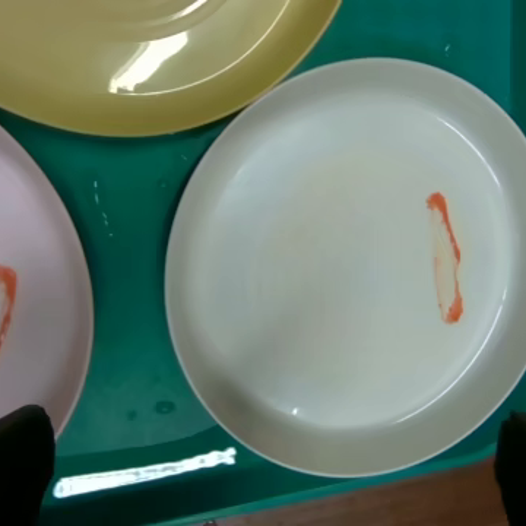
Which side edge of the frame is the yellow-green plate located at (124, 67) closest to: right or left?
Left.
If this photo were rotated a quarter turn clockwise, which part would the turquoise tray located at (142, 428) end up in, top or bottom?
Top.
